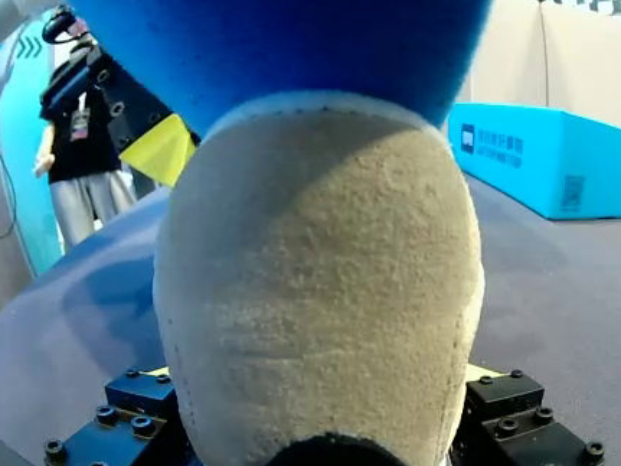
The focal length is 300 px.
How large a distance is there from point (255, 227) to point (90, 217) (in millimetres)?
1402

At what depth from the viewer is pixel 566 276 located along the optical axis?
189 mm

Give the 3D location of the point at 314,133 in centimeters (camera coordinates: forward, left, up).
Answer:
(4.8, -0.1, 1.6)

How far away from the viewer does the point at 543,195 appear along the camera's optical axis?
0.997 feet

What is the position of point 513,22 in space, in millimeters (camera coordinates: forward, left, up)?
(1282, -1290, 1405)

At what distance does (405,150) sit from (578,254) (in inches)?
11.93

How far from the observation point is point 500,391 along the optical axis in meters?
0.065

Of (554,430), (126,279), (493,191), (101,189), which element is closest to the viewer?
(554,430)

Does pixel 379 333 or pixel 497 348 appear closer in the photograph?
pixel 379 333

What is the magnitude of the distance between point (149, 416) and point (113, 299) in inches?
7.72

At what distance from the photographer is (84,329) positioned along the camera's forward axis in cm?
17.7

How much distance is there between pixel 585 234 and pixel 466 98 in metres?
1.555

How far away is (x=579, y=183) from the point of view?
27.3 cm

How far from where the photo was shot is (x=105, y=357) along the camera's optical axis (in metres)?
0.153

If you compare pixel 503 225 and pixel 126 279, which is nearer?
pixel 126 279

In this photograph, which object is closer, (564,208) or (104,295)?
(104,295)

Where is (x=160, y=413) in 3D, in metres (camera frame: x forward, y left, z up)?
(0.065, 0.042, -0.048)

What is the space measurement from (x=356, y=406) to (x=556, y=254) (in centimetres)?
29.0

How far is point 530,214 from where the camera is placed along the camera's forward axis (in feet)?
1.050

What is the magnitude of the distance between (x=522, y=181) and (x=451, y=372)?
41.4cm

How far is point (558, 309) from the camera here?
15.5 centimetres

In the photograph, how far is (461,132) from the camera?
1.728ft

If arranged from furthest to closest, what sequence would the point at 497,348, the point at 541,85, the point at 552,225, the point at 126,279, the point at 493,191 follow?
1. the point at 541,85
2. the point at 493,191
3. the point at 552,225
4. the point at 126,279
5. the point at 497,348
